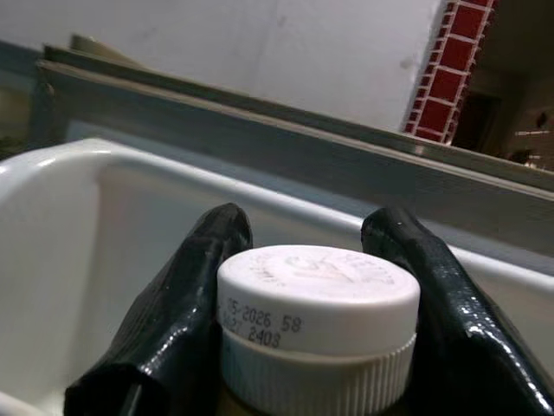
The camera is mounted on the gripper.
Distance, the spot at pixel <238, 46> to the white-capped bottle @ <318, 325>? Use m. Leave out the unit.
0.63
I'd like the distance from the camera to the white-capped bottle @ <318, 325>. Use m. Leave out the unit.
0.05
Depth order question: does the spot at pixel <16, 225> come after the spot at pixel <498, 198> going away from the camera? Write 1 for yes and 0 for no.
0
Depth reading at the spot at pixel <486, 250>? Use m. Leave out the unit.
0.17
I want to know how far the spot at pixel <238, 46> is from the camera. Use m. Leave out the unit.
0.61
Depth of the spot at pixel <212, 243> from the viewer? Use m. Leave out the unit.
0.07
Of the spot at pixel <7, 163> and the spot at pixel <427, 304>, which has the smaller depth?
spot at pixel <427, 304>
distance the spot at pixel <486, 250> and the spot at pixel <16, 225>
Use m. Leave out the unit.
0.22
